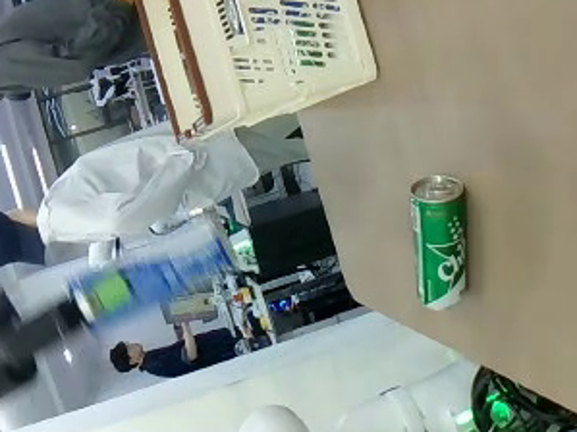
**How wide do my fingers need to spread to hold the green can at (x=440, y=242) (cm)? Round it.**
5 centimetres

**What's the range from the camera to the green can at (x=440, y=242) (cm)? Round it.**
67 centimetres

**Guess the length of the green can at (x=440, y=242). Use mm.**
135 millimetres

